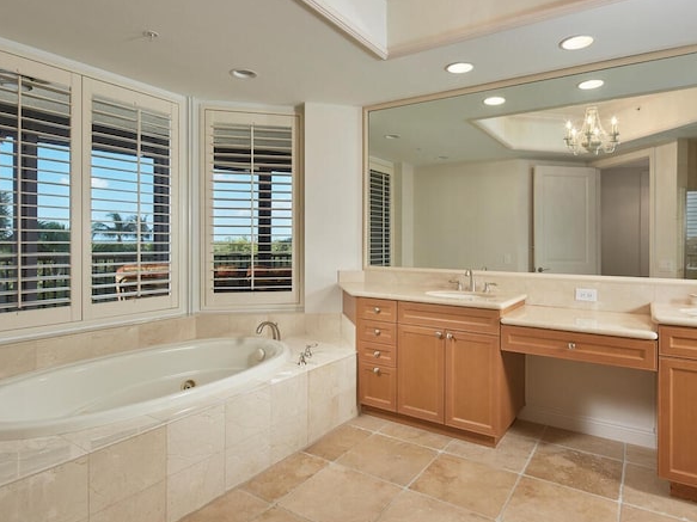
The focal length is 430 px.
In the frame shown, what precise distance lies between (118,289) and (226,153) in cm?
129

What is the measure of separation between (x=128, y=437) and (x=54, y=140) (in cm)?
186

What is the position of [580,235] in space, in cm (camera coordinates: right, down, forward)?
(149, -16, 271)

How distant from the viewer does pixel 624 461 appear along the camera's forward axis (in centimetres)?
240

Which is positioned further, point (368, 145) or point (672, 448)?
point (368, 145)

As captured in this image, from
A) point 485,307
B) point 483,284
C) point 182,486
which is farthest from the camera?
point 483,284

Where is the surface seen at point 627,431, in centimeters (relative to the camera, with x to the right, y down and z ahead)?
(173, 106, 262)

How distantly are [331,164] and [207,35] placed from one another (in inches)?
53.8

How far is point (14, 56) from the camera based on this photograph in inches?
95.6

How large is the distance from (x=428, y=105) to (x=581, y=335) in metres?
1.93

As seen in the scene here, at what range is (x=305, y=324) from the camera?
345 centimetres

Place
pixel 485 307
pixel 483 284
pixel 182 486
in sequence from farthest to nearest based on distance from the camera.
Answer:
pixel 483 284
pixel 485 307
pixel 182 486

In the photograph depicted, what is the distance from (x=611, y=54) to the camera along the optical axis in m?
2.41

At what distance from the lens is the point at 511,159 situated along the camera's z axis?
2.97 meters

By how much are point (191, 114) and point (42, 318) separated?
1.77 m

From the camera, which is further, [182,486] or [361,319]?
[361,319]

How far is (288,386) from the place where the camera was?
248 centimetres

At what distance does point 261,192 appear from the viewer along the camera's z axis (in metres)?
3.47

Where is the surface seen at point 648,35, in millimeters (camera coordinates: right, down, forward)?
(1541, -1160, 2167)

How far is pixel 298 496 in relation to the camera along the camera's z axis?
6.95ft

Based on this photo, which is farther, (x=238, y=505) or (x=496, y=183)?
(x=496, y=183)

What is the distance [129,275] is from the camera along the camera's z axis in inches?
118

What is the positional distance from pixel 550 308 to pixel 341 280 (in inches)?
61.6
